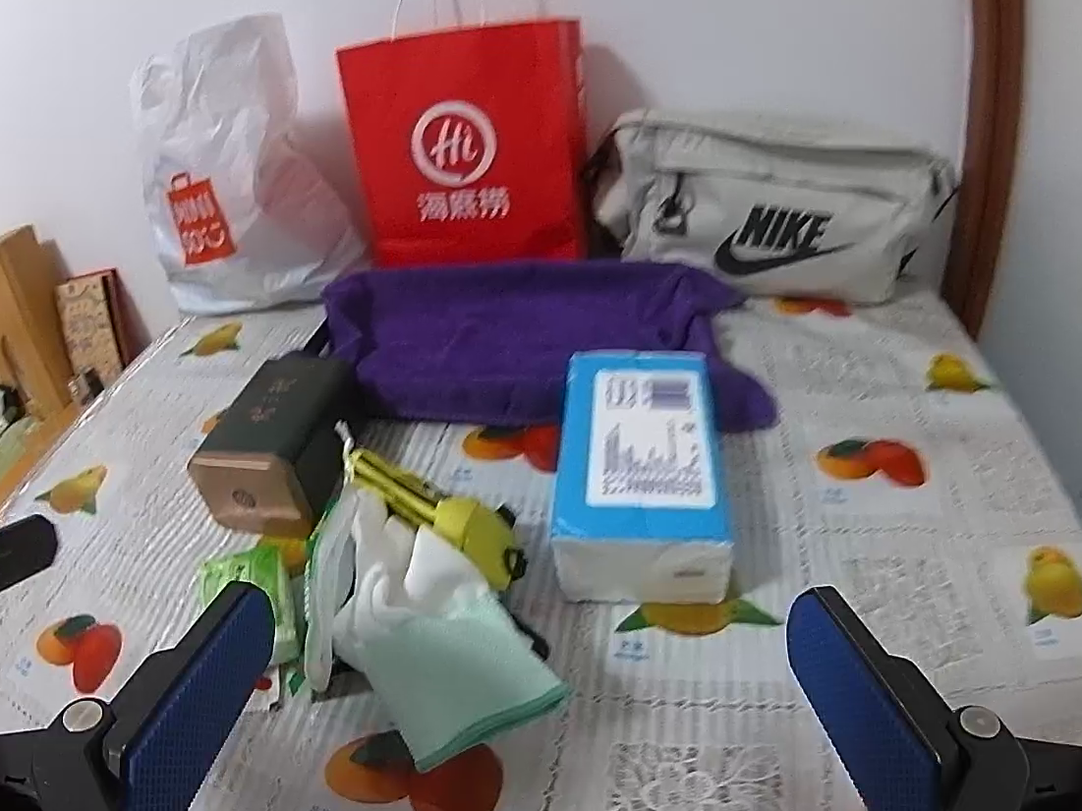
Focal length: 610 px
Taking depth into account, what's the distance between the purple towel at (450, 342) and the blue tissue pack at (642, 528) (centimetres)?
Approximately 31.0 cm.

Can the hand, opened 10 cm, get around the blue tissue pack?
Yep.

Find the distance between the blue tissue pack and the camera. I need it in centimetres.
It's about 28.1 cm away.

